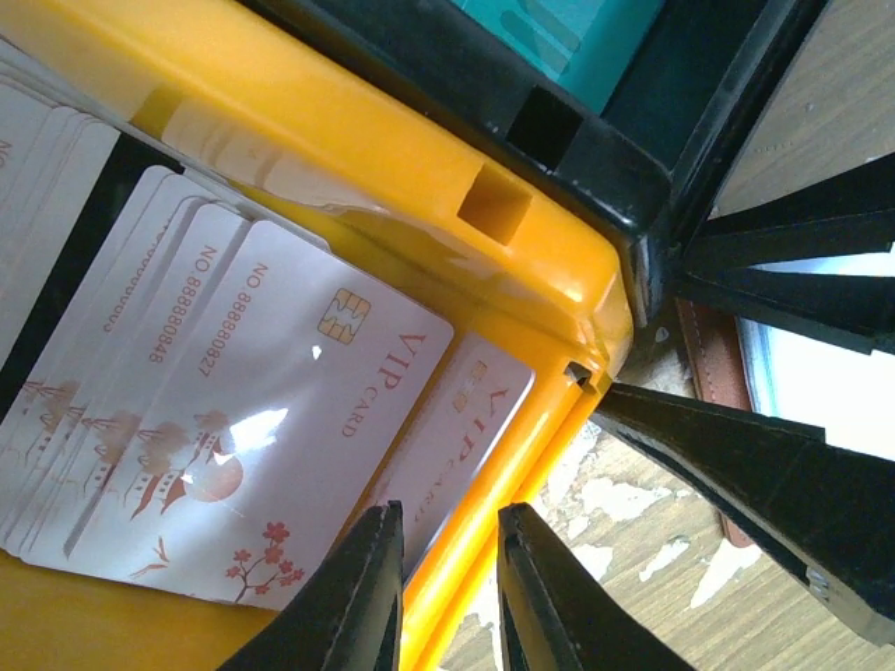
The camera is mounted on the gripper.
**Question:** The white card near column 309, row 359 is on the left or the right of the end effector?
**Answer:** It's left for the white card near column 309, row 359.

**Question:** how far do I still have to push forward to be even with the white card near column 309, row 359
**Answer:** About 3.4cm.

